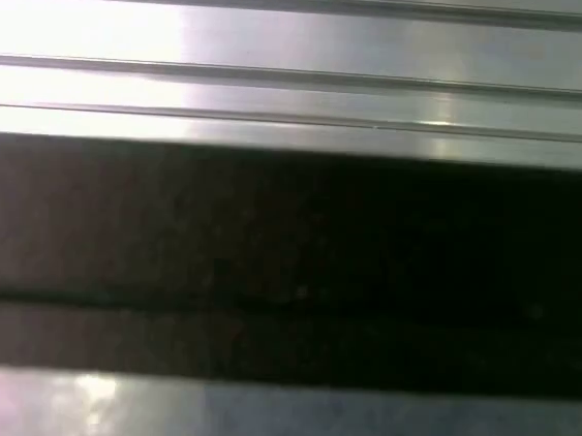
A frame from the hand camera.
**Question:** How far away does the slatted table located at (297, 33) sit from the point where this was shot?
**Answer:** 8.0 inches

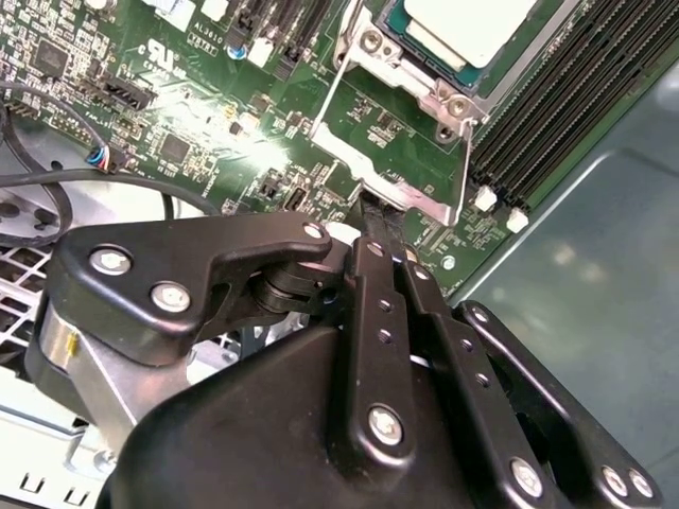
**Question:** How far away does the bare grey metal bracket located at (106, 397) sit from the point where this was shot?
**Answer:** 2.6 inches

